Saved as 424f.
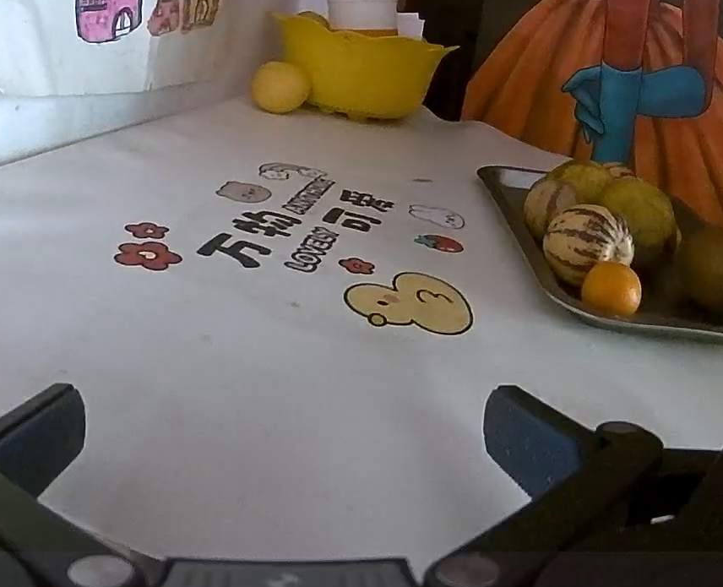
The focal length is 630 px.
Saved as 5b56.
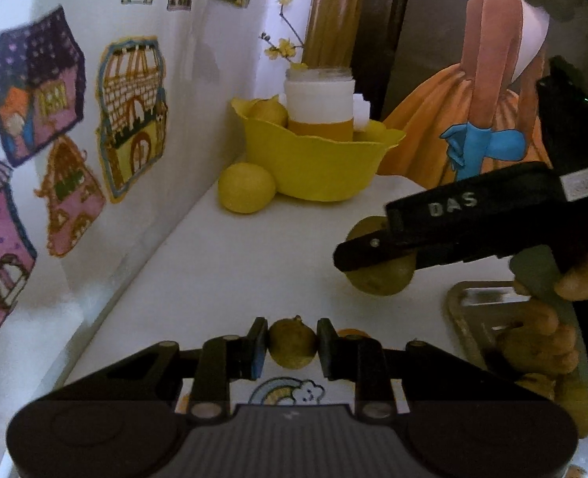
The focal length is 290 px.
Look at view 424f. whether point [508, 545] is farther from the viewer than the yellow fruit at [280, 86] nope
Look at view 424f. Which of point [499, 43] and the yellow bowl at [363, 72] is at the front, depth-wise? the yellow bowl at [363, 72]
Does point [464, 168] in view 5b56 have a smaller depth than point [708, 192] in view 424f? yep
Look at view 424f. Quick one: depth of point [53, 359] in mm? about 191 mm
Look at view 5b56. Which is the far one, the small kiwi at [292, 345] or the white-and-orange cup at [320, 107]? the white-and-orange cup
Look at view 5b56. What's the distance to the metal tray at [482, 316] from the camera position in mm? about 242 mm
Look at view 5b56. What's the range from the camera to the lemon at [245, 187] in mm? about 292 mm
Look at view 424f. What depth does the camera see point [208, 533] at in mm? about 149 mm
